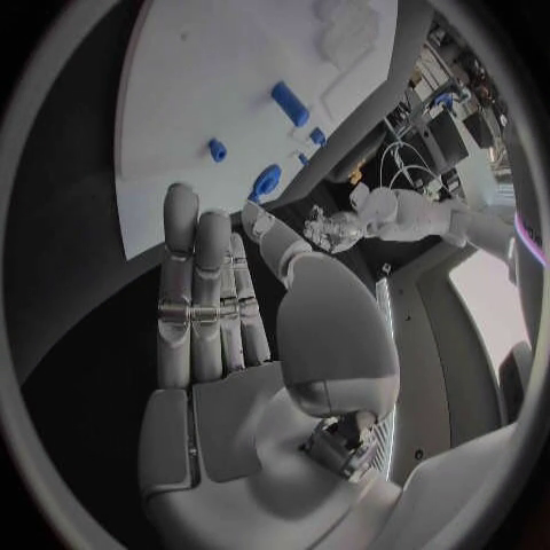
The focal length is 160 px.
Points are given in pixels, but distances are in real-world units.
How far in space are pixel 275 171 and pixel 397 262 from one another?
3.191 m

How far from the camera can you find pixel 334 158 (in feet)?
1.630

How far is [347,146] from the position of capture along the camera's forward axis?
0.462 metres

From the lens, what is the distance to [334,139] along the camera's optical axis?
13.11 inches

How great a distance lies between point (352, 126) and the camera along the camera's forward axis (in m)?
0.326

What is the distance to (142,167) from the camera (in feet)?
0.274

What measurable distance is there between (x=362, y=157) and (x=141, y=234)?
1.597 meters

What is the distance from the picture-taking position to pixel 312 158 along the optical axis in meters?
0.367

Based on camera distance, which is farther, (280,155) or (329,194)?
(329,194)

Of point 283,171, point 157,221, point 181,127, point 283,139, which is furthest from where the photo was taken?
point 283,171

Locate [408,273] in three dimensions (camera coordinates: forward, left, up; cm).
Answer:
(206.9, -243.5, 1.5)

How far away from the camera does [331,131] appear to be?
0.889 ft

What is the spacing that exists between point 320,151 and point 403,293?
2663 millimetres

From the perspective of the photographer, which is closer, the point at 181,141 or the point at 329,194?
the point at 181,141

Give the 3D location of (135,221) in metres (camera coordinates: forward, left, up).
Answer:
(0.114, 0.133, 0.042)

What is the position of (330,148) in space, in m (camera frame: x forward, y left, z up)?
(0.380, -0.179, 0.301)

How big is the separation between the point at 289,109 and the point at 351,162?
141.8 cm

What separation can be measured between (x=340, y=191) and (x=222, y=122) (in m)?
3.036

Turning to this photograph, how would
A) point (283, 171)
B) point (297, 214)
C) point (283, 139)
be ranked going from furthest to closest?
point (297, 214) → point (283, 171) → point (283, 139)

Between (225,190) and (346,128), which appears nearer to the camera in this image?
(225,190)

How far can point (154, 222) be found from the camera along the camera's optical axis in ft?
0.455

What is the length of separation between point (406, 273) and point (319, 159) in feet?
9.383

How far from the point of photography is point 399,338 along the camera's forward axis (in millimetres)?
1615
